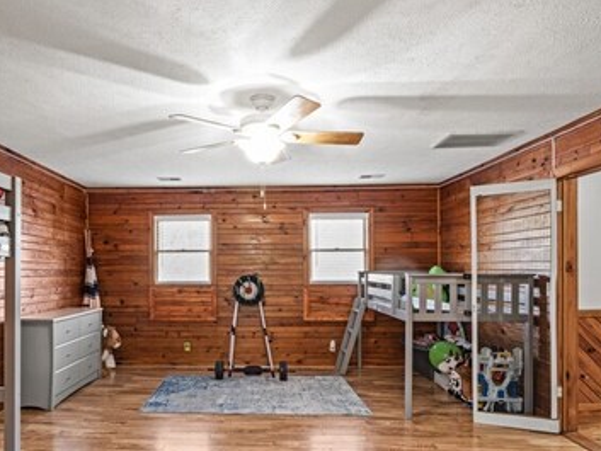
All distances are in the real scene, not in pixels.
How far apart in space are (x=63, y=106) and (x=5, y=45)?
864mm

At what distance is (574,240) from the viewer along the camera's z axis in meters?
4.13

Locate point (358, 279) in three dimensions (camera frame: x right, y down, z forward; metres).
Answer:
(0.70, 0.72, 6.20)

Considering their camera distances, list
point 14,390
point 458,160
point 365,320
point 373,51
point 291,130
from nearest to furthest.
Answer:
1. point 14,390
2. point 373,51
3. point 291,130
4. point 458,160
5. point 365,320

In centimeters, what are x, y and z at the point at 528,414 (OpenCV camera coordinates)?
(192, 163, 424)

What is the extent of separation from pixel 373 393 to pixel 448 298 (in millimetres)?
1276

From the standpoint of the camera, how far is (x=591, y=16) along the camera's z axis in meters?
2.39

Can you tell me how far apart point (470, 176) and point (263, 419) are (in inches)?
141

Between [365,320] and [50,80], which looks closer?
[50,80]

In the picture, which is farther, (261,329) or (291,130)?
(261,329)

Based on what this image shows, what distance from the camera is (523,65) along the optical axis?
289 centimetres

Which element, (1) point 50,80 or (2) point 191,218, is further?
(2) point 191,218

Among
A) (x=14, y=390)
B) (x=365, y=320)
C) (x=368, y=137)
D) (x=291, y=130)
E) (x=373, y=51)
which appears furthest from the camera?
(x=365, y=320)

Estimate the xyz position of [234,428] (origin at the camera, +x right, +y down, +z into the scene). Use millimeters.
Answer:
(-538, 1634, 3682)

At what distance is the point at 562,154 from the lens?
420 cm

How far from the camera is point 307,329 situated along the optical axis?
20.4 feet

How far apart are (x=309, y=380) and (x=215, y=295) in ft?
5.42

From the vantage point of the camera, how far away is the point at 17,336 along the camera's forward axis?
2.18 meters

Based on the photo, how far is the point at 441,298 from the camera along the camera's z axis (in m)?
4.46

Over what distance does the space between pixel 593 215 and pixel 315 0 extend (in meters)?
3.91

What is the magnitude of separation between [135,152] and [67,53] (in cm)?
199

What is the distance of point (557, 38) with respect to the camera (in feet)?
8.46

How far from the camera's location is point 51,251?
200 inches
